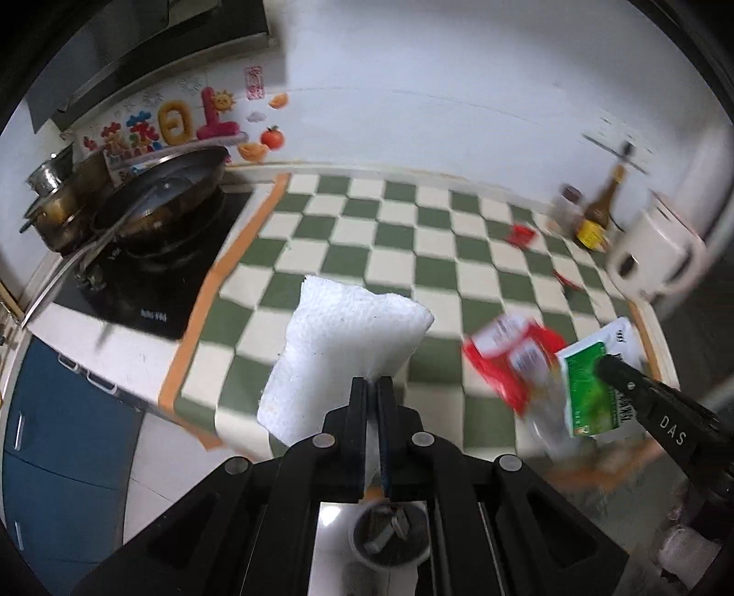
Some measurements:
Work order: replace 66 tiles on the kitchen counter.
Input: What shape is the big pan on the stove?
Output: The big pan is round with a long handle.
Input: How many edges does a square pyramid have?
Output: Eight edges
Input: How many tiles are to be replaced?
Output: 66 tiles
Input: Which one is more in the foreground, the black stove at (152, 256) or the surface at (556, 441)?
Output: Closer: the surface at (556, 441)
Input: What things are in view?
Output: A kitchen counter with a stove, pans, a white cloth or paper towel, plastic packages, a bottle, a jar and a white kettle are in view.
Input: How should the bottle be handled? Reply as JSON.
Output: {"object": "bottle", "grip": "around the body", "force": "firm but gentle", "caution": "keep it upright"}
Input: Check whether the distance from the camera to the pan at (160, 196) is below 200 mm.
Output: No
Input: Is the white paper towel at (339, 353) more in the foreground than the checkered counter at (413, 256)?
Output: Yes
Input: Where along the depth axis is the surface at (419, 224), counting from the camera, in millimetres?
Output: Estimated at 520 mm.
